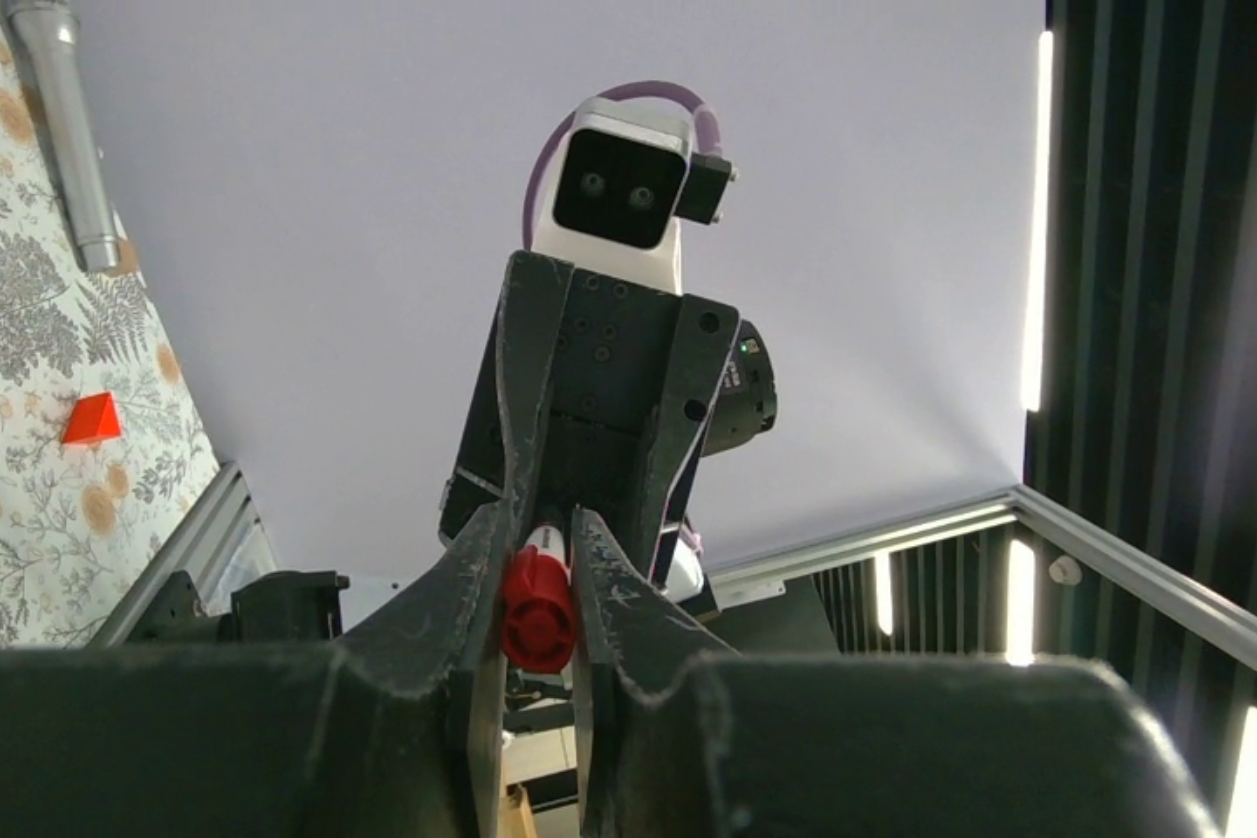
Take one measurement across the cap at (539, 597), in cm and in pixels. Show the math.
True size ≈ 1.9 cm
Endpoints: (537, 673), (541, 554)
Size in the image = √((541 - 537)² + (673 - 554)²) = 119 px
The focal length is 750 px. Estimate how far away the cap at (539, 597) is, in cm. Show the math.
Depth = focal length × true size / size in the image = 750 × 1.9 / 119 = 12.0 cm
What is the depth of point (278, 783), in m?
0.032
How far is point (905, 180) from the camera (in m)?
0.809
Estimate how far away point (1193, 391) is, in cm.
210.7
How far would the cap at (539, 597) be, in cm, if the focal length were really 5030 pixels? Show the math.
Depth = focal length × true size / size in the image = 5030 × 1.9 / 119 = 80.3 cm
